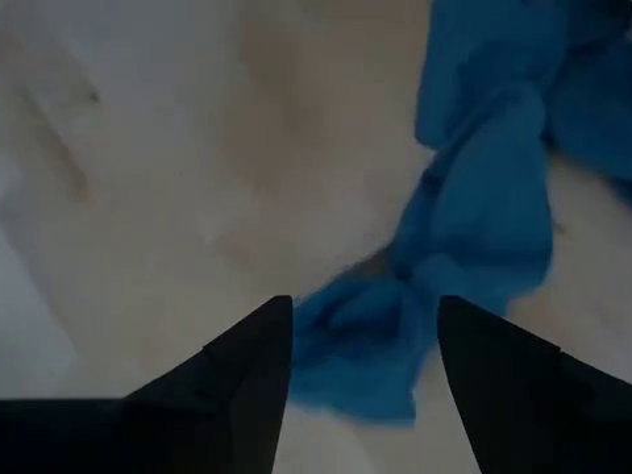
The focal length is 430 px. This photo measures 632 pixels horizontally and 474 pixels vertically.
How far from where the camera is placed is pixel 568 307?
191 mm

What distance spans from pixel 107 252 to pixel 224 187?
97mm

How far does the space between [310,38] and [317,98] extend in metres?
0.034

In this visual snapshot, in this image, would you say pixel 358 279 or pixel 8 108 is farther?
pixel 8 108

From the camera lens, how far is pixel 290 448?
0.236 metres

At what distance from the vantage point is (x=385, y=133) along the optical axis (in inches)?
8.72

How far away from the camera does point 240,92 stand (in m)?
0.252

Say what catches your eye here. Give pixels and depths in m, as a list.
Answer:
- blue garment (479, 212): 0.183 m

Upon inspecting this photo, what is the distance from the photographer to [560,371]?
0.065m

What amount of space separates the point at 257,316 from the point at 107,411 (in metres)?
0.055

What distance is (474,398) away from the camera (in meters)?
0.084

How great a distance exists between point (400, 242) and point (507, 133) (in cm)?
6.7

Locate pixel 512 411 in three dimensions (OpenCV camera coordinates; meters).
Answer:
(0.033, 0.029, 0.070)

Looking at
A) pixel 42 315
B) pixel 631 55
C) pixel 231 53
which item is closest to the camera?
pixel 631 55

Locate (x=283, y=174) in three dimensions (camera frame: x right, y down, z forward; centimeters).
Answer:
(-1.8, -3.5, 24.1)

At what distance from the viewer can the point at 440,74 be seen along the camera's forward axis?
195mm

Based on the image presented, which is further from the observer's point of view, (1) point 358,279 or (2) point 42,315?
(2) point 42,315

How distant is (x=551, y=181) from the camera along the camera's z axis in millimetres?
194
